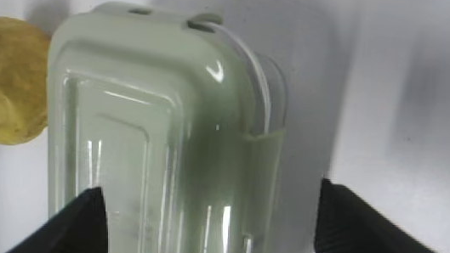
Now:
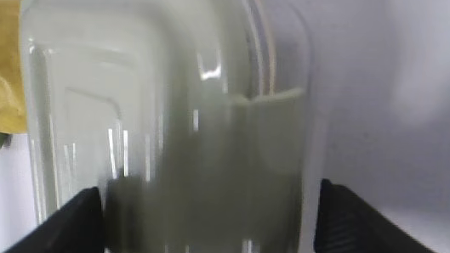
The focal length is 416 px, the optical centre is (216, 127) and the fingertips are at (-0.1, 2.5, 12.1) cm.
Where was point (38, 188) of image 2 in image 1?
[58, 192]
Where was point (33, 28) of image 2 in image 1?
[68, 64]
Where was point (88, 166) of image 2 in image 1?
[112, 176]
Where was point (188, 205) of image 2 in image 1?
[204, 207]
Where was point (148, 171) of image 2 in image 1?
[172, 183]
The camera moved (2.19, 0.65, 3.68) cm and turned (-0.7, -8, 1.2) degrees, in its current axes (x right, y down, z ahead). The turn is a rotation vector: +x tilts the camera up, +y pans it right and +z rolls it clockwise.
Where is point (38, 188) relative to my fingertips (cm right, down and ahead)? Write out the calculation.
Match in image 1: (58, 192)
Lens distortion: small
Corrected for the turn = (58, 192) rotated by (0.7, 8, -1.2) degrees = (123, 187)
Disparity in x = 123 − 38 = 85 px
Pixels from centre = 123 − 216 = -93 px
Depth = (focal length × move right − pixels from centre × move ahead) / disparity = (416 × 2.19 − (-93) × 3.68) / 85 = (911.04 − (-342.24)) / 85 = 1253.28 / 85 = 14.7 cm
Right of the camera = (x − centre x) × depth / focal length = (38 − 216) × 14.7 / 416 = -6.3 cm
Down from the camera = (y − centre y) × depth / focal length = (188 − 127) × 14.7 / 416 = 2.2 cm
From the fingertips = (right, down, depth) − fingertips = (-6.3, 2.2, 14.7) − (-0.1, 2.5, 12.1) = (-6.2, -0.3, 2.6) cm
If I closed now, would that point be between the fingertips? no
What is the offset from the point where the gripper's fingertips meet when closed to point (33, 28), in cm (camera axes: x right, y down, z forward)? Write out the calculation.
Match in image 1: (68, 64)
Lens distortion: small
Corrected for the turn = (68, 64) rotated by (0.7, 8, -1.2) degrees = (129, 64)
Disparity in x = 129 − 33 = 96 px
Pixels from centre = 129 − 216 = -87 px
Depth = (focal length × move right − pixels from centre × move ahead) / disparity = (416 × 2.19 − (-87) × 3.68) / 96 = (911.04 − (-320.16)) / 96 = 1231.2 / 96 = 12.8 cm
Right of the camera = (x − centre x) × depth / focal length = (33 − 216) × 12.8 / 416 = -5.6 cm
Down from the camera = (y − centre y) × depth / focal length = (28 − 127) × 12.8 / 416 = -3.0 cm
From the fingertips = (right, down, depth) − fingertips = (-5.6, -3.0, 12.8) − (-0.1, 2.5, 12.1) = (-5.5, -5.5, 0.7) cm
If I closed now, would that point be between the fingertips? no
